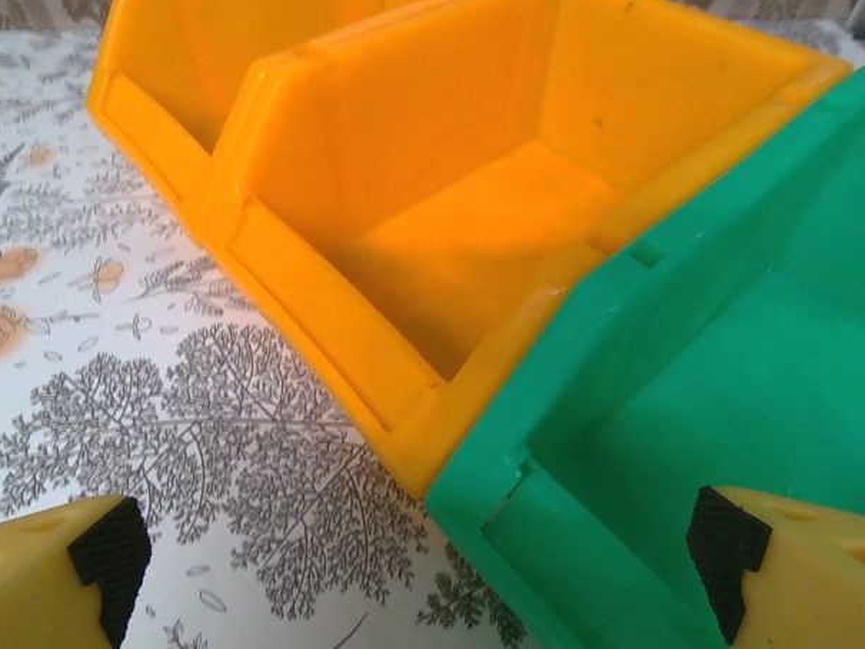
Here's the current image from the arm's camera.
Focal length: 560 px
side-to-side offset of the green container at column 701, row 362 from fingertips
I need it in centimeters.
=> 10.0 cm to the right
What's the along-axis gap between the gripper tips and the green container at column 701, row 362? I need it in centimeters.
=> 9.5 cm
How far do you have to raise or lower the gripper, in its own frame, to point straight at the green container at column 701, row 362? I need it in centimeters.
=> 2.7 cm down
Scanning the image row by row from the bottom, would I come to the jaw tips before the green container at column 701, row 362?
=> yes
